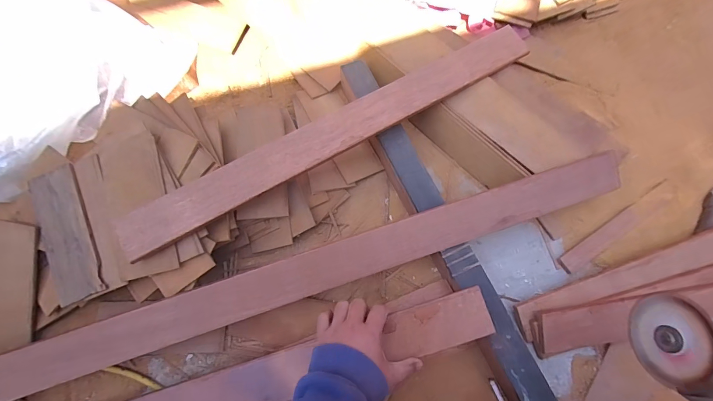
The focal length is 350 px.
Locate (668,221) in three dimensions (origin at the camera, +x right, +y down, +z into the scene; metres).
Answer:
(0.538, 0.036, 0.601)

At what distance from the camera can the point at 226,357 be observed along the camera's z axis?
0.542 metres

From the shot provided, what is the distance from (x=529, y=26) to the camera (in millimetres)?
683

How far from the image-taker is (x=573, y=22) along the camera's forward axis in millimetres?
745

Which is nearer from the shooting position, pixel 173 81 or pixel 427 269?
pixel 427 269

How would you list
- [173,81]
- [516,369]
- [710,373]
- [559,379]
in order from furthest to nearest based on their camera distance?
[173,81]
[559,379]
[516,369]
[710,373]

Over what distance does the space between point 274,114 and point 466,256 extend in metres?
0.405

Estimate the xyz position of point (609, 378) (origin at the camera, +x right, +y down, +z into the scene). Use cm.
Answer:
(39.8, 28.0, 54.9)

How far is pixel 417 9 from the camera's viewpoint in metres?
0.712

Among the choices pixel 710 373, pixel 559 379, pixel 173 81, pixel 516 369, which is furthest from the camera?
pixel 173 81

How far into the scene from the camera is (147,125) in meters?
0.530

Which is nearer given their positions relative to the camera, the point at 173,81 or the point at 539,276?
the point at 539,276

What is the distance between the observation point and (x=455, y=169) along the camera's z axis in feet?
2.085

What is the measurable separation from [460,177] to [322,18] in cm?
42.8

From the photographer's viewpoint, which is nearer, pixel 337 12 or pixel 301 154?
pixel 301 154

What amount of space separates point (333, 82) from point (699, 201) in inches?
27.13

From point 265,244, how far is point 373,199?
205mm

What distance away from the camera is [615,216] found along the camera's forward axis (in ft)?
2.002

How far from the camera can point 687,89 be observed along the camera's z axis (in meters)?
0.729

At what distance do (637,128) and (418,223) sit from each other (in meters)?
0.490

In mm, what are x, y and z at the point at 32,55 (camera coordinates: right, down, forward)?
(-622, -278, 669)

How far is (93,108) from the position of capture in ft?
2.075

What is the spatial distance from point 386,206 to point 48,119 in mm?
602
